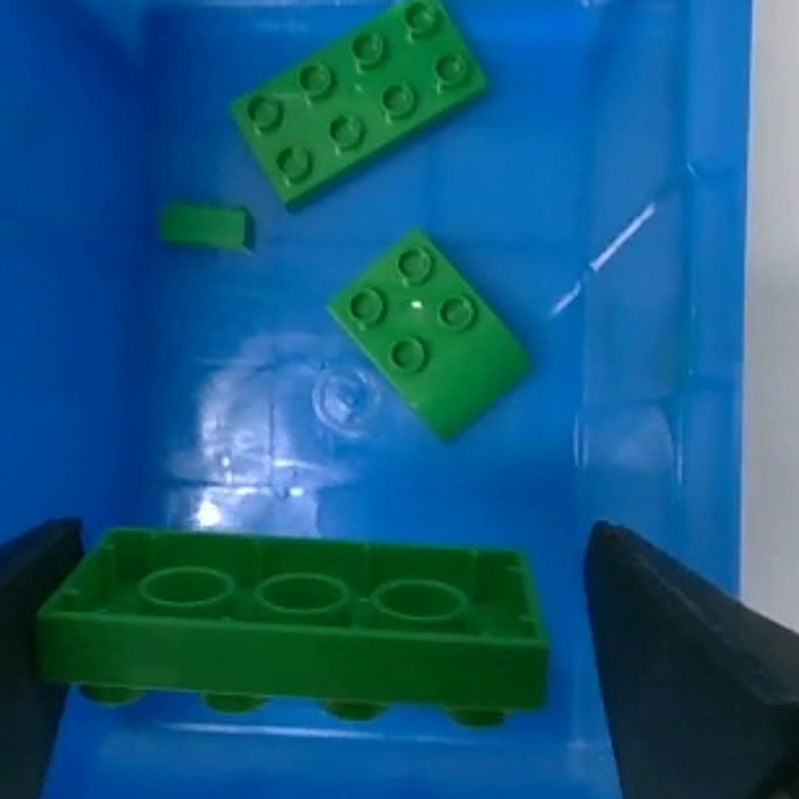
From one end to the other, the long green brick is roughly 6.0 cm.
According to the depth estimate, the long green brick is 12.0 cm from the camera.
